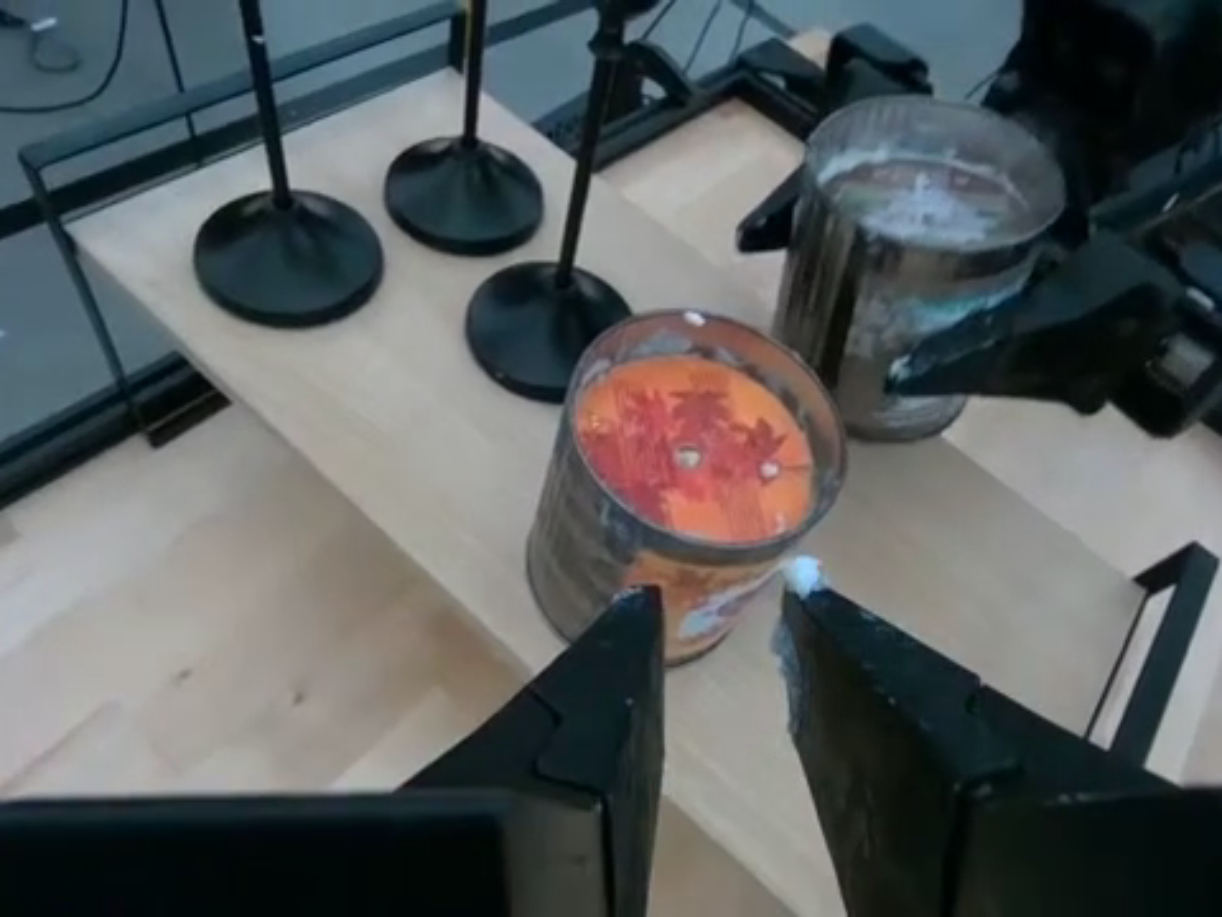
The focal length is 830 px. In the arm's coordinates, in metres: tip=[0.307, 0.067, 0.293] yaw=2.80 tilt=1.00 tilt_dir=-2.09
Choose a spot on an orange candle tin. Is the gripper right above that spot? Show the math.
Orange candle tin: at (693, 482)
Spot straight below the gripper: (472, 911)
Error right in the image: about 0.026 m
Error up in the image: about 0.078 m
Image right, in the arm's axes = (cos(yaw), sin(yaw)) = (cos(2.80), sin(2.80)) = (-0.942, 0.335)
Image up, in the arm's axes = (-sin(yaw), cos(yaw)) = (-0.335, -0.942)
Move = error right * image right + error up * image up = 0.026 * (-0.942, 0.335) + 0.078 * (-0.335, -0.942) = (-0.051, -0.065) m
Target = tip + move = (0.307, 0.067) + (-0.051, -0.065) = (0.256, 0.002) m
Length of the move = sqrt((-0.051)^2 + (-0.065)^2) = 0.083 m
Lined up (within 0.02 m)? 0.083 >= 0.02, so no
